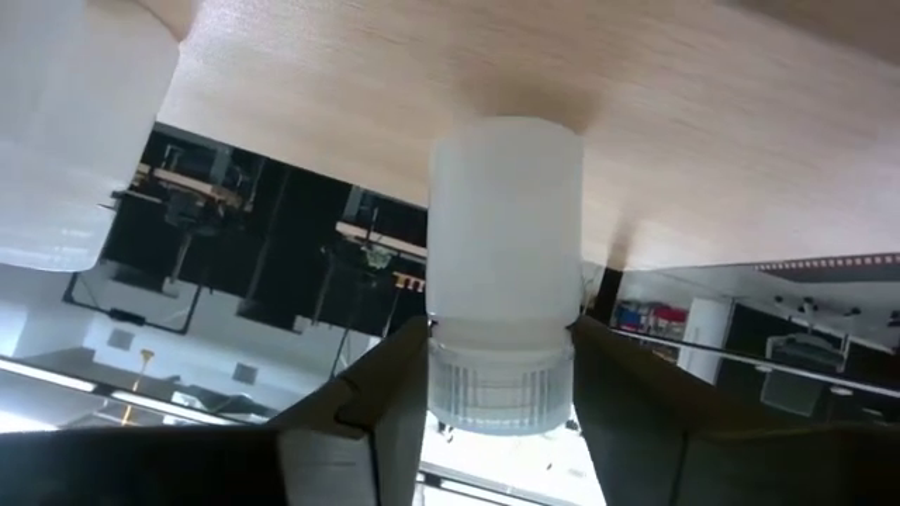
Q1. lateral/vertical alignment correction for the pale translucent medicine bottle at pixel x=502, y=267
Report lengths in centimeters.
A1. Right by 0.0 cm, up by 2.0 cm.

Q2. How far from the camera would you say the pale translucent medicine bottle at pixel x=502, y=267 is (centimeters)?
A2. About 9.6 cm.

